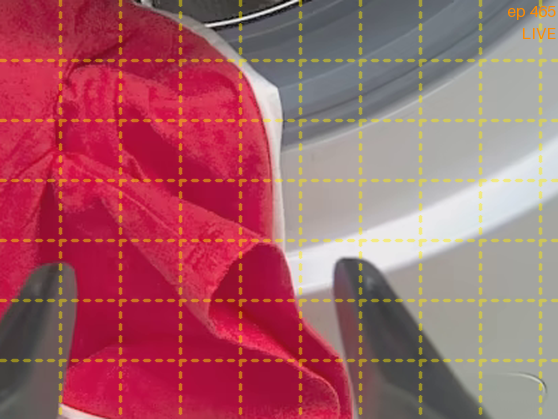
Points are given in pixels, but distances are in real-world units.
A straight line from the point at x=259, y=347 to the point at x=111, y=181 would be 0.07 metres long.
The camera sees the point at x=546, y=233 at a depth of 0.31 metres.
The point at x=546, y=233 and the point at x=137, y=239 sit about 0.19 metres from each other.
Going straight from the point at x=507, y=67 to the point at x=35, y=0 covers 0.18 metres.
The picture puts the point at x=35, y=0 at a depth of 0.24 metres.
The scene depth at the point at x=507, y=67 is 0.26 metres.
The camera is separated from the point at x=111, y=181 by 0.22 metres.
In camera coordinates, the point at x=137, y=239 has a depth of 0.22 metres.
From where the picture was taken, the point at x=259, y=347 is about 0.22 metres away.
